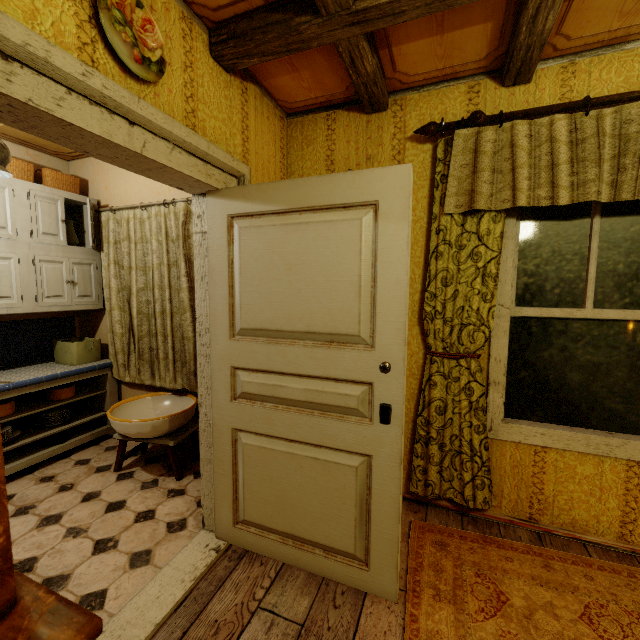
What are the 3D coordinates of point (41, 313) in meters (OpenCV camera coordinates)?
(-2.85, -0.07, 3.27)

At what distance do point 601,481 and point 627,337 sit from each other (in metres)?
0.89

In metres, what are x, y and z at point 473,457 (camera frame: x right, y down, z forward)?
(1.00, 0.90, 2.09)

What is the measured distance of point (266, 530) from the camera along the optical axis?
1863mm

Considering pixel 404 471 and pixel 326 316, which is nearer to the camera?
pixel 326 316

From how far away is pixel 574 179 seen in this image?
1.74 metres

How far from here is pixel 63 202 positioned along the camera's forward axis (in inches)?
117

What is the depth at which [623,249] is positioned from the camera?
189 centimetres

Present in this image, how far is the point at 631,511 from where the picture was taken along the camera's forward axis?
191 cm

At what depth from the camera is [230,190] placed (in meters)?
1.73

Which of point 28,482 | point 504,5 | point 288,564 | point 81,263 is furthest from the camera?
point 81,263

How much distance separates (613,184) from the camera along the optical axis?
66.8 inches

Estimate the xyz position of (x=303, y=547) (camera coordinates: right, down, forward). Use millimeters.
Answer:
(-91, 1261, 1774)

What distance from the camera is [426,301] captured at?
2.14 metres

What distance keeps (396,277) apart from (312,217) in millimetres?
514

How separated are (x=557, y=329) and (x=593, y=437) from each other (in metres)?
0.68

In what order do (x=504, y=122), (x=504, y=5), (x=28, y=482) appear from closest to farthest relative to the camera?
(x=504, y=5) → (x=504, y=122) → (x=28, y=482)

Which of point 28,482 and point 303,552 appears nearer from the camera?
point 303,552

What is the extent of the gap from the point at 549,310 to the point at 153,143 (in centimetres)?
236

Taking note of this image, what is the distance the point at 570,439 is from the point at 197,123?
2.81 meters

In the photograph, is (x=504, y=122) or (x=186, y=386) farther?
(x=186, y=386)

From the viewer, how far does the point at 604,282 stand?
1938 mm

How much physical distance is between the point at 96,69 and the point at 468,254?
6.57ft
